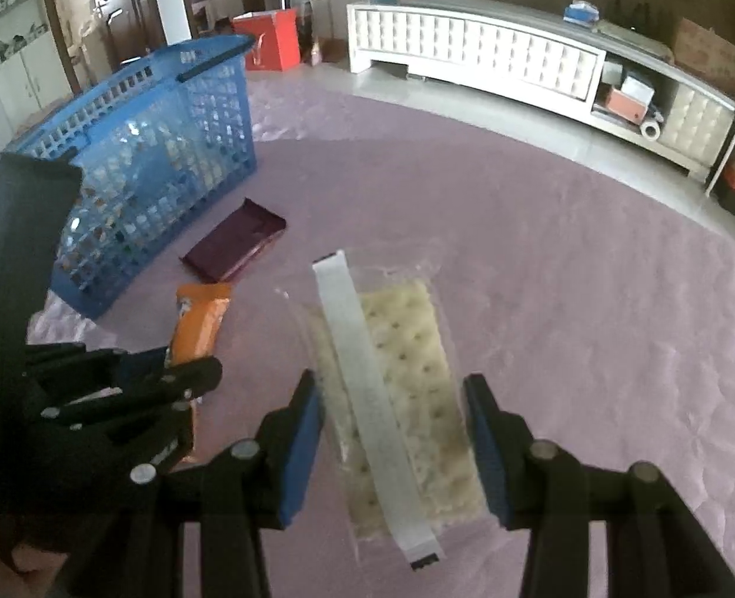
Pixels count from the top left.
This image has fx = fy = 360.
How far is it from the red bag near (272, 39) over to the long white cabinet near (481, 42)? 1097 mm.
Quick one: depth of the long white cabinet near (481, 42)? 1107 mm.
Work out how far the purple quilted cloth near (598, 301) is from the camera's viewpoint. 221 mm.
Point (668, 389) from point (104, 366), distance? 340 mm.
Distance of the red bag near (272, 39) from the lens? 1497 mm.
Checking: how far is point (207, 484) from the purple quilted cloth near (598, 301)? 256 mm.
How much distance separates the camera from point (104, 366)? 148 mm.
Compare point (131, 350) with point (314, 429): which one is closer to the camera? Point (314, 429).
